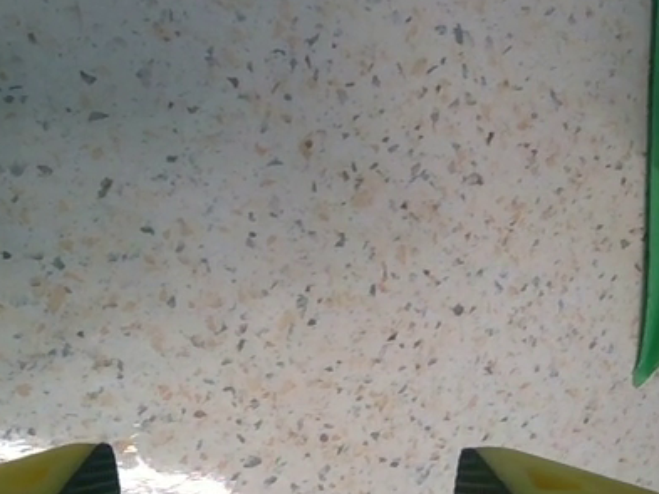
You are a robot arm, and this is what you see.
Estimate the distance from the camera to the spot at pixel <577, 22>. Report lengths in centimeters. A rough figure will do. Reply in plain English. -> It's 19 centimetres away.
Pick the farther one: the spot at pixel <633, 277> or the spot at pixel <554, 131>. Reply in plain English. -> The spot at pixel <633, 277> is further.
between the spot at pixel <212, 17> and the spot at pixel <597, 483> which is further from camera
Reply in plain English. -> The spot at pixel <212, 17> is further away.
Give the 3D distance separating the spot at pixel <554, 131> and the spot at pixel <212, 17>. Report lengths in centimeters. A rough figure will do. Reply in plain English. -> It comes to 11 centimetres.
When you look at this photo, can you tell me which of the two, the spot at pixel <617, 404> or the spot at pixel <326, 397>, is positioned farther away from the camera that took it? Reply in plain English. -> The spot at pixel <617, 404>.
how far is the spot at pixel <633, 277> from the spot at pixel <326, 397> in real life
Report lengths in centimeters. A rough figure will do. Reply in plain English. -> 12 centimetres
